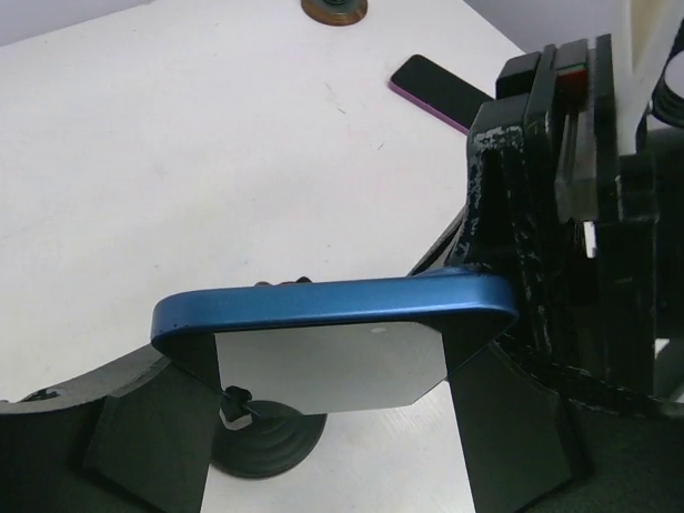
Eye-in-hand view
1. How far away from the viewer does point column 292, row 384 sit?
A. 12.0 centimeters
B. 23.9 centimeters
A.
2. Please give distance of point column 205, row 311 from point column 292, row 384.
A. 1.4 centimeters
B. 4.9 centimeters
C. 0.7 centimeters
D. 2.6 centimeters
B.
3. For this photo, is point column 229, row 317 or point column 207, row 54 closer to the camera?
A. point column 229, row 317
B. point column 207, row 54
A.
4. How far from point column 97, row 109 is point column 229, row 317?
A. 50.0 centimeters
B. 24.8 centimeters
A.
5. Could you figure out which of point column 205, row 311 and point column 133, row 11 is farther away?
A. point column 205, row 311
B. point column 133, row 11
B.
6. the depth at point column 290, row 21?
A. 56.8 centimeters
B. 27.3 centimeters
C. 246.3 centimeters
D. 118.3 centimeters
A.
7. At what distance from the camera does point column 97, row 109 appear?
A. 47.6 centimeters
B. 11.8 centimeters
C. 23.7 centimeters
A.
8. Point column 290, row 21 from point column 133, row 11, distance?
A. 10.5 centimeters
B. 19.7 centimeters
C. 5.5 centimeters
D. 37.3 centimeters
B.
